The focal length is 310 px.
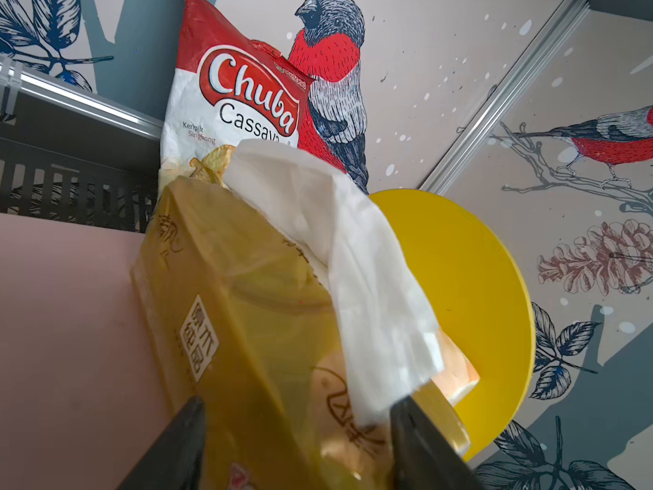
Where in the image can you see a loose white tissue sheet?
(367, 271)

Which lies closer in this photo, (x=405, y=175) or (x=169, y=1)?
(x=169, y=1)

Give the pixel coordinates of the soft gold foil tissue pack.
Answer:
(246, 317)

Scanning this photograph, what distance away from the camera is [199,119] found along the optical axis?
0.291 meters

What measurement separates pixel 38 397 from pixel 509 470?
30.20 inches

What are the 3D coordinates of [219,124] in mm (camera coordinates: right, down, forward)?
(-107, -112, 296)

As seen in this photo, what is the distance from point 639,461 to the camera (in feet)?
1.757

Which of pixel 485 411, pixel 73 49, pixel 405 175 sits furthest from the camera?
pixel 405 175

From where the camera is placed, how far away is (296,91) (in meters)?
0.374

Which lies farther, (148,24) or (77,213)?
(148,24)

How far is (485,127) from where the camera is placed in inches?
27.80

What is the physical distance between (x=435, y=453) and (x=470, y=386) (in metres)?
0.155

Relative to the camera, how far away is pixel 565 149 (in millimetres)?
623

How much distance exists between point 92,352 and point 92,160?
25.4 cm

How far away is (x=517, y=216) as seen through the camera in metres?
0.663

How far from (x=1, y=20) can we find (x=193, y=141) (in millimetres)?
189

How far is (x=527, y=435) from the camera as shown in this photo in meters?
0.624

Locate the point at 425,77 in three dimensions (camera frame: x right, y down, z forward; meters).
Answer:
(0.174, -0.283, 0.566)

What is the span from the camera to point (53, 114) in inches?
10.13
